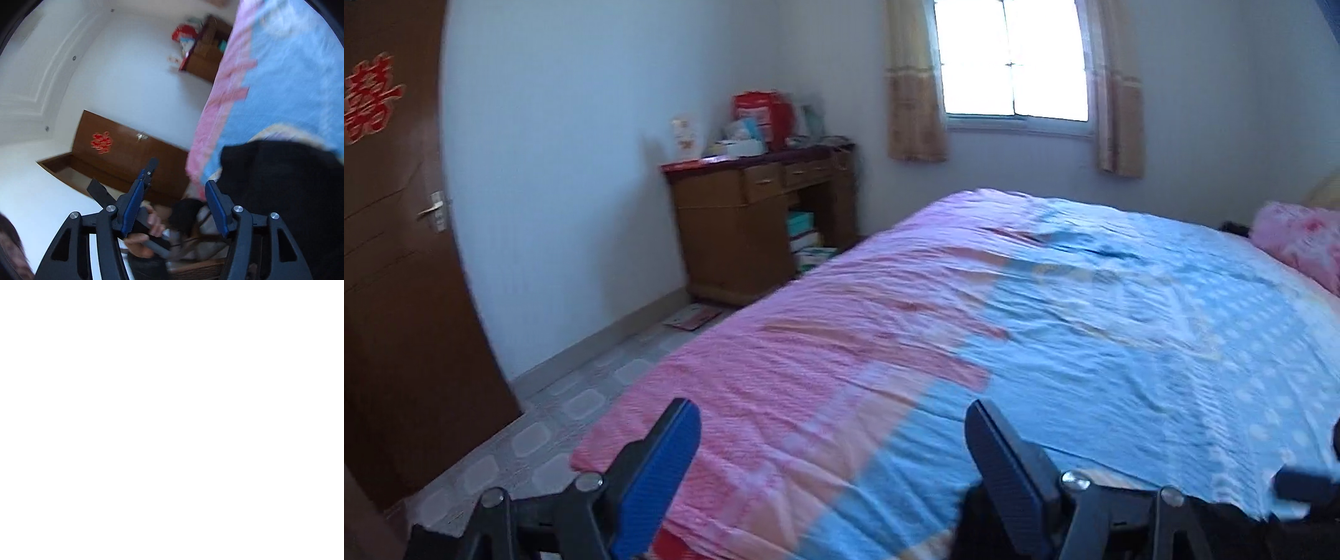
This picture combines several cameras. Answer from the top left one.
Input: Say whether the pants at (279, 193) sits closer to the lens than the surface at (133, 109) does. Return a boolean.
Output: True
Input: From the pants at (279, 193), how far is the surface at (123, 143)? Round it. Tell me briefly.
Output: roughly 2.0 m
Input: how far away is the surface at (159, 198) from the camera in this shot
Round it. Answer in a sentence.
Output: It's roughly 2.1 m from the lens.
Input: Is the surface at (282, 180) at a shallower depth than the surface at (79, 171)? Return a boolean.
Output: True
Input: Give me the direct distance from the surface at (156, 155) to the surface at (71, 134). Round it. Tell me briefly.
Output: Looks like 1.6 m.
Input: Find out if the surface at (123, 143) is farther than 3 m from the camera
Return a boolean.
Output: False
